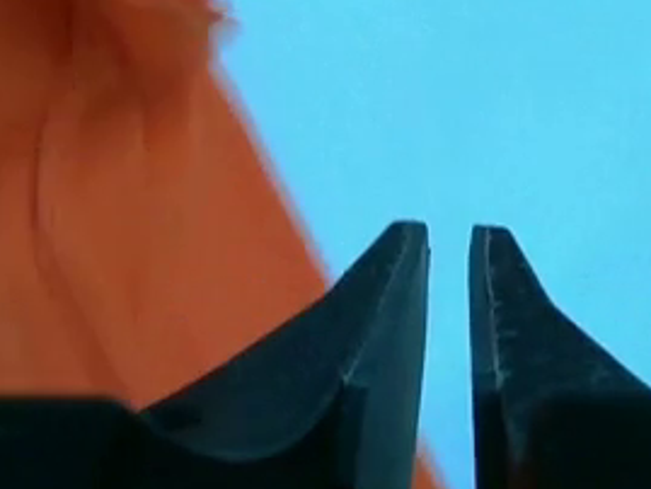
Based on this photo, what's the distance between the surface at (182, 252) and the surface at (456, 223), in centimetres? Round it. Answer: About 15 cm
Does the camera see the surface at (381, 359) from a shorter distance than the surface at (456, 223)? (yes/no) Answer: Yes
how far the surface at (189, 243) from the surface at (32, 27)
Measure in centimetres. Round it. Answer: About 11 cm
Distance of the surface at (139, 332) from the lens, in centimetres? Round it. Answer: About 40 cm
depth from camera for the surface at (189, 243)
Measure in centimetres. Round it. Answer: About 42 cm
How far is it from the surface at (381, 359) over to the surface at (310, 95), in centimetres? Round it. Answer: About 37 cm
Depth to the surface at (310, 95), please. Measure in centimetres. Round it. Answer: About 45 cm
